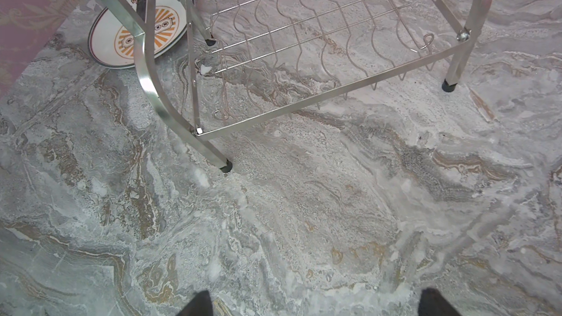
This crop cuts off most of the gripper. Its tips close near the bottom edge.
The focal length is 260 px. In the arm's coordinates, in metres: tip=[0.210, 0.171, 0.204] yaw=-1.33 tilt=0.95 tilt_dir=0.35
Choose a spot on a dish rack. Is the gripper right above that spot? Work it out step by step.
Dish rack: pixel (311, 19)
Where the gripper would land: (342, 302)
Offset right in the picture ≈ -0.035 m
Offset up in the picture ≈ 0.392 m
Picture right, in the arm's axes = (cos(yaw), sin(yaw)) = (cos(-1.33), sin(-1.33)) = (0.238, -0.971)
Picture up, in the arm's axes = (-sin(yaw), cos(yaw)) = (0.971, 0.238)
Move = offset right × picture right + offset up × picture up = -0.035 × (0.238, -0.971) + 0.392 × (0.971, 0.238) = (0.372, 0.127) m
Goal = tip + move = (0.210, 0.171) + (0.372, 0.127) = (0.582, 0.298) m
Distance to move = √(0.372² + 0.127²) = 0.393 m
Lined up (within 0.02 m)? 0.393 ≥ 0.02, so no
